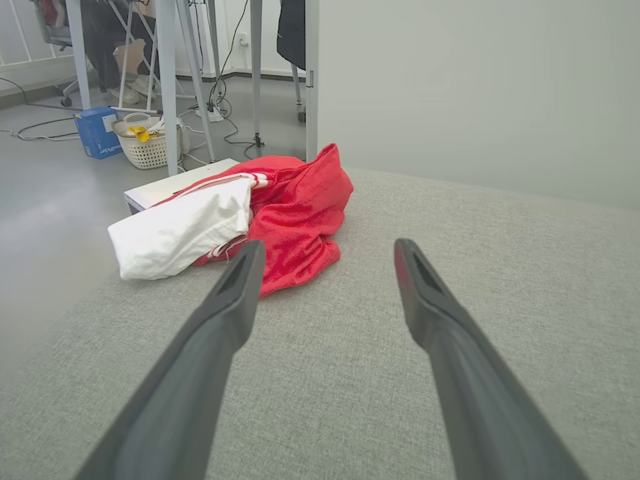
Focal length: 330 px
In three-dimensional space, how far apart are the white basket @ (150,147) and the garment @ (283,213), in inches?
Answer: 43.7 inches
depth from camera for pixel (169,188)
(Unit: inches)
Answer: 31.2 inches
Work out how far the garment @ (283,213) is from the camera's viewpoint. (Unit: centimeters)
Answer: 27.4 centimeters
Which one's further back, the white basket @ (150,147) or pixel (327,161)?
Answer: The white basket @ (150,147)
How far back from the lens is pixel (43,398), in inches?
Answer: 7.9 inches
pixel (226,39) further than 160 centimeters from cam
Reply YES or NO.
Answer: YES
